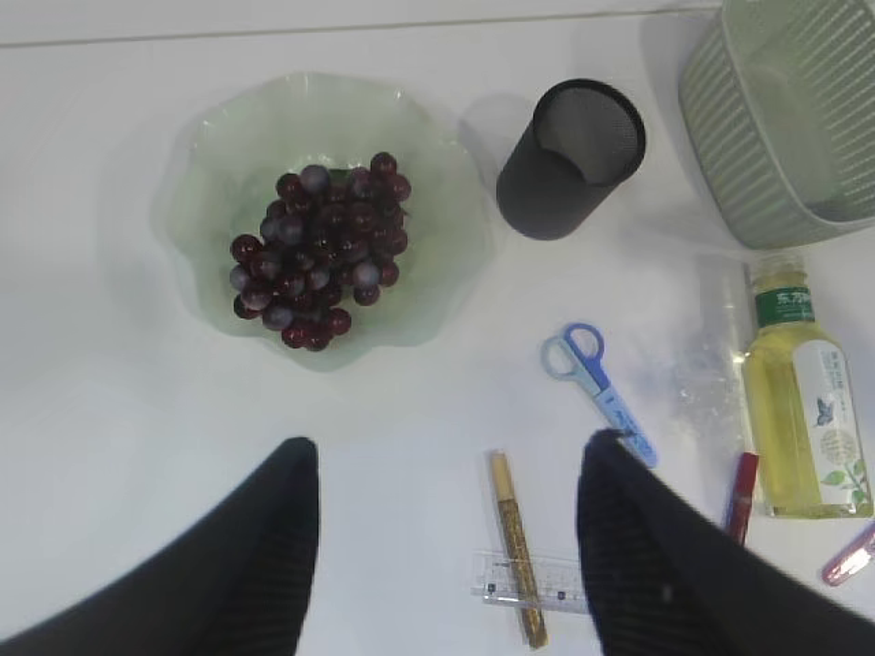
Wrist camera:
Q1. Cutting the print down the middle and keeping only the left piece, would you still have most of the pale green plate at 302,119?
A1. Yes.

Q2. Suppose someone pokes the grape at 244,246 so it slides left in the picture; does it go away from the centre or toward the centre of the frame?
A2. Away from the centre.

